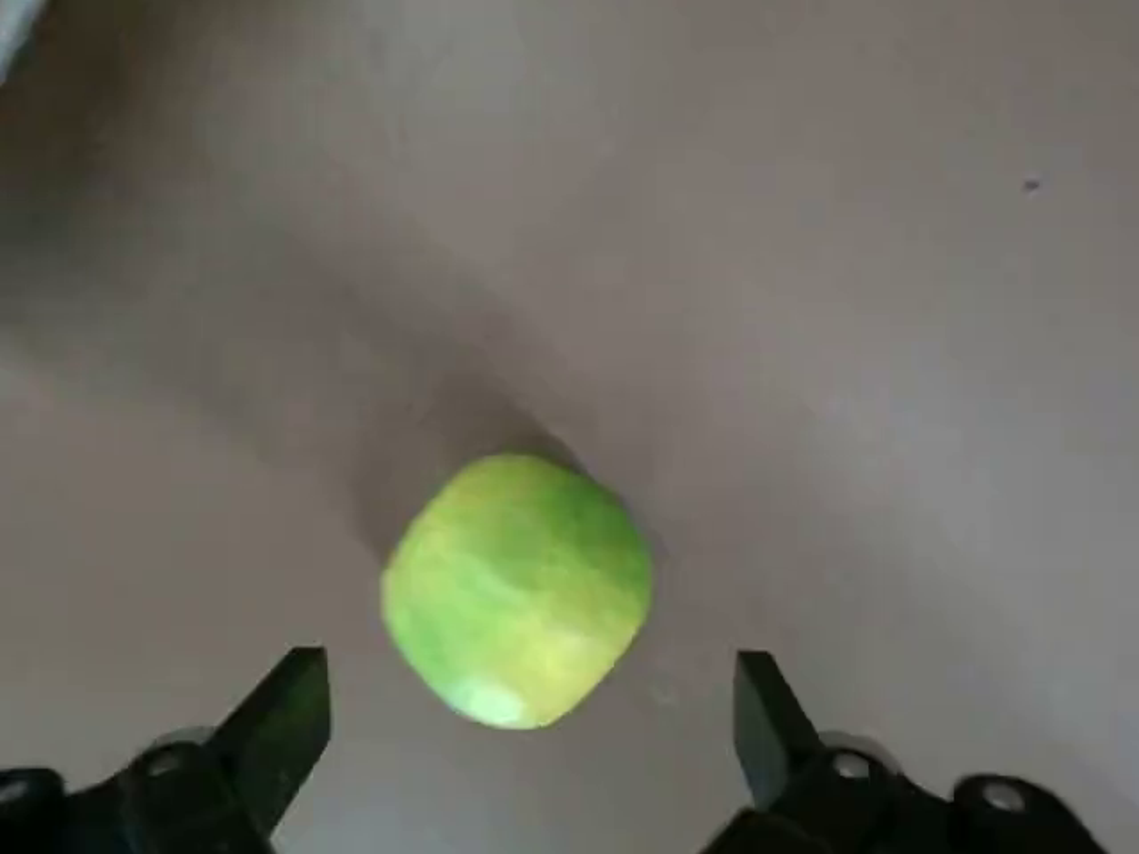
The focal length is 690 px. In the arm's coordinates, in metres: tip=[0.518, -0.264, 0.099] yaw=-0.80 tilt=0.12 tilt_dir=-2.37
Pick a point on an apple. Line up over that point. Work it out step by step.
Apple: at (516, 588)
Where the gripper would land: (544, 592)
Offset right in the image ≈ -0.008 m
Offset up in the image ≈ 0.001 m
Image right, in the arm's axes = (cos(yaw), sin(yaw)) = (cos(-0.80), sin(-0.80)) = (0.697, -0.717)
Image up, in the arm's axes = (-sin(yaw), cos(yaw)) = (0.717, 0.697)
Move = offset right × image right + offset up × image up = -0.008 × (0.697, -0.717) + 0.001 × (0.717, 0.697) = (-0.005, 0.006) m
Goal = tip + move = (0.518, -0.264) + (-0.005, 0.006) = (0.513, -0.258) m
Length of the move = √((-0.005)² + 0.006²) = 0.008 m
Lined up already (within 0.02 m)? 0.008 < 0.02, so yes
